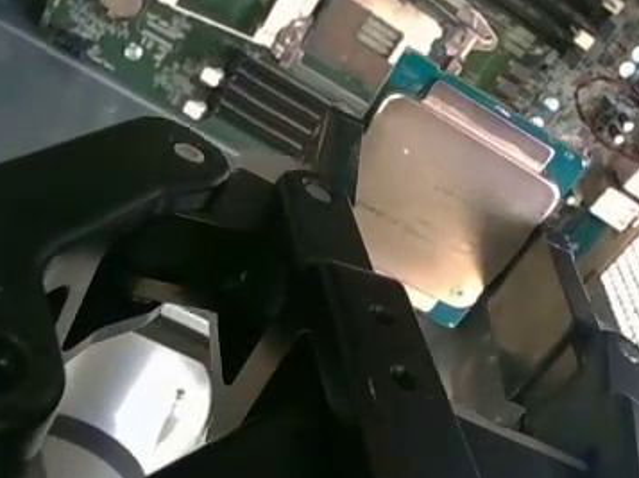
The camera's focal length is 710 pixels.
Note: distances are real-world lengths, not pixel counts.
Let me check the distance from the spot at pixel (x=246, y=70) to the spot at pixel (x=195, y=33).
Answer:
30 millimeters
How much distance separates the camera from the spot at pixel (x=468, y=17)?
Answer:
336 millimeters
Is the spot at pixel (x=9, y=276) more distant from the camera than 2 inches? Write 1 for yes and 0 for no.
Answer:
1
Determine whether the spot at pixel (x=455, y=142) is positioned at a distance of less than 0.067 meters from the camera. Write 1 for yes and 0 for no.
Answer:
0
